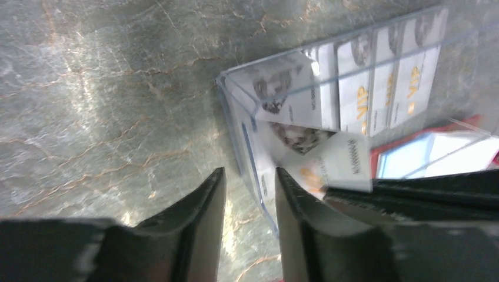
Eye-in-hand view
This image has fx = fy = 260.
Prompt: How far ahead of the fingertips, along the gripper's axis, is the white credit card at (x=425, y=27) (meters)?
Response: About 0.121m

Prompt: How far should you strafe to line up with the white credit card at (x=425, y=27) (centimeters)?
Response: 14.2cm right

